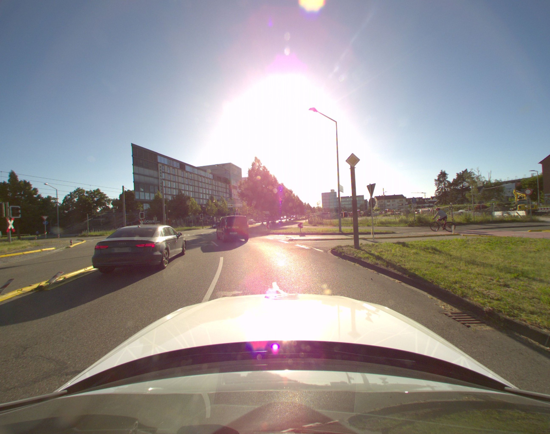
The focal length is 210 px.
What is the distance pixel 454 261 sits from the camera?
212 inches

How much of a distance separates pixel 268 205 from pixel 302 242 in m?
29.3

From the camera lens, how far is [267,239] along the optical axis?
49.5 ft

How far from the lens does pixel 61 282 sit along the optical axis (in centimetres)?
520

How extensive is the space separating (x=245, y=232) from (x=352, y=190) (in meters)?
7.65

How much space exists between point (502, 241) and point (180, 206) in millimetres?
74022

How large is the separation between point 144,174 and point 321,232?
78.7 metres

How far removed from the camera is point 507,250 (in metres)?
6.42

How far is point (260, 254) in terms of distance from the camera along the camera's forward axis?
8562 millimetres

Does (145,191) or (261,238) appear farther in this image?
(145,191)

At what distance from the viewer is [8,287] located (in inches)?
201

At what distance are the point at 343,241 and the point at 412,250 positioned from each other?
16.8 feet

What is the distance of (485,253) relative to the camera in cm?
634

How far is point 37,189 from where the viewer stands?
41383 millimetres

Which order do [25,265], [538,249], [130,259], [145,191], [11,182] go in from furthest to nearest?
[145,191] → [11,182] → [25,265] → [538,249] → [130,259]

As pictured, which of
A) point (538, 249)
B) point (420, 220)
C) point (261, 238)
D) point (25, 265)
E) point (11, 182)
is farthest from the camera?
point (11, 182)

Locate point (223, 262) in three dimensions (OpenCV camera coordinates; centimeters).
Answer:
(-194, 163, 723)

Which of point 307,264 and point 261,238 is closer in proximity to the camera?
point 307,264

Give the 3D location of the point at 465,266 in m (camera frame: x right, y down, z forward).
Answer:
(4.51, 1.21, 4.99)

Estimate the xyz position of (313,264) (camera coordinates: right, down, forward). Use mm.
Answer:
(1128, 1551, 6613)

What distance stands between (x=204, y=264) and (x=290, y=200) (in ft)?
185

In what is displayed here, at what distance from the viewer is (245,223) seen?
44.7ft

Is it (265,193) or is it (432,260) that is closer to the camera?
(432,260)
